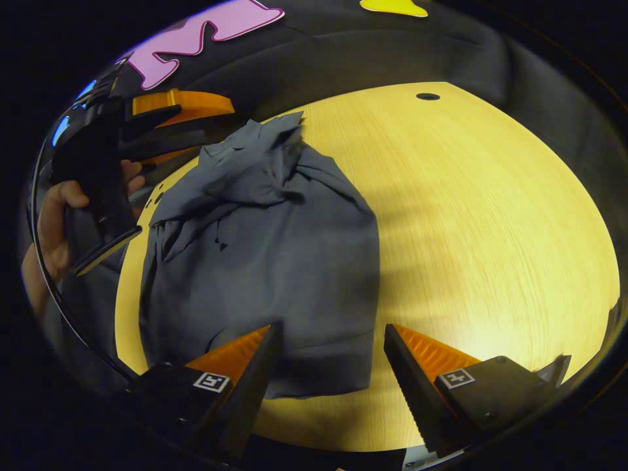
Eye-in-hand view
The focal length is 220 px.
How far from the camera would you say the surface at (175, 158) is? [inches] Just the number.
22.5
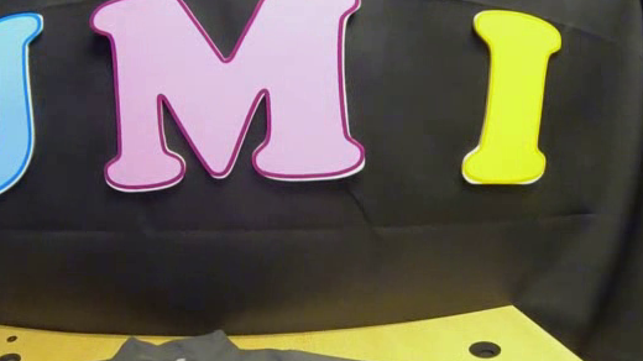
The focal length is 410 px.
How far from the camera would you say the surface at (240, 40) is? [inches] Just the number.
20.0
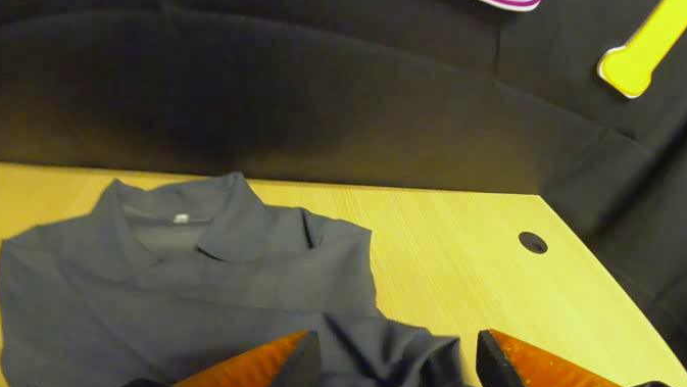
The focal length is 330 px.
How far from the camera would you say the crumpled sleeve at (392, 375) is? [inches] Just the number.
9.1
